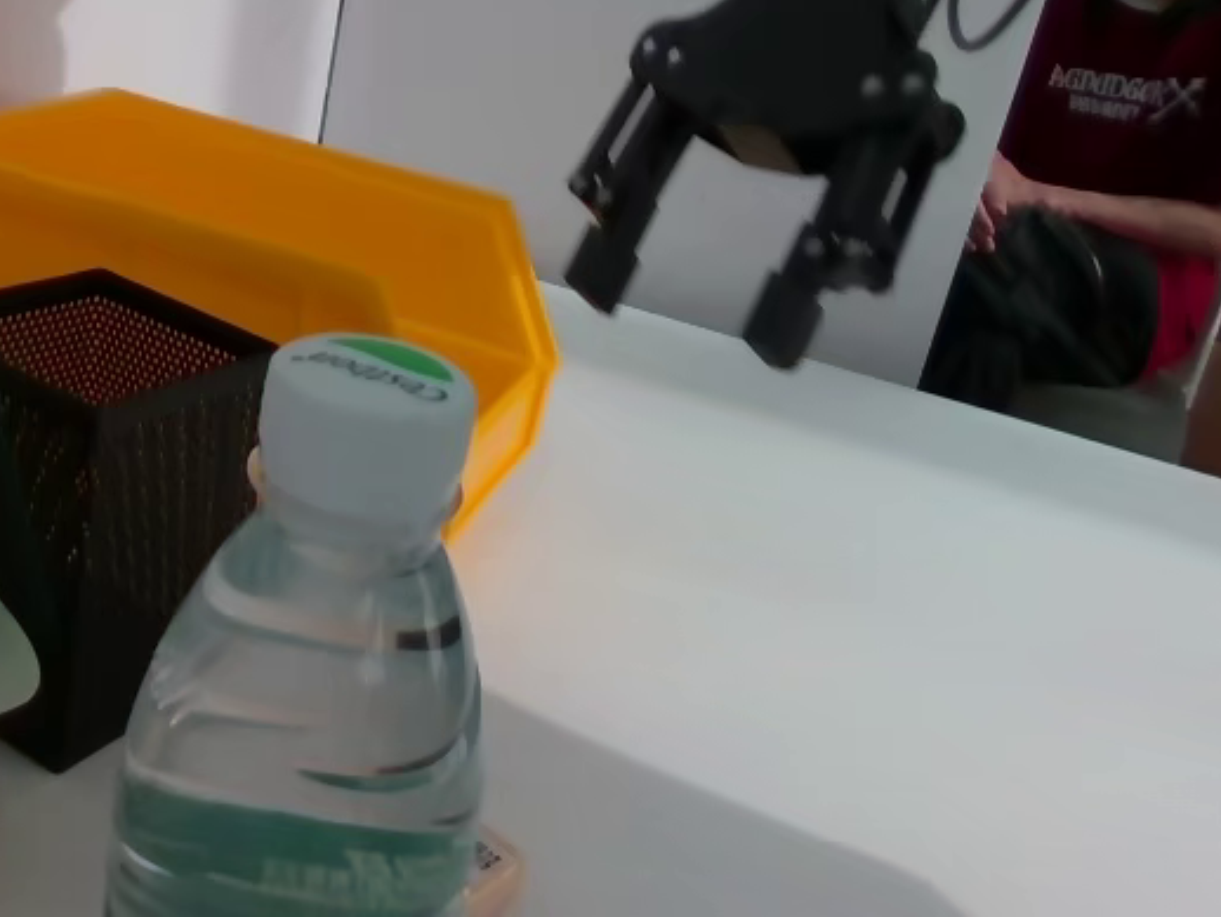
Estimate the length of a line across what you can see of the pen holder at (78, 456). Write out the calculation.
True size: about 14.3 cm
Edges: (65, 770), (90, 271)
Apparent size = sqrt((90 - 65)^2 + (770 - 271)^2) = 500 px
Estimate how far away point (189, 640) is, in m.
0.22
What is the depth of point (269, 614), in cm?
21.1
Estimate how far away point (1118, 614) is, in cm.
60.2
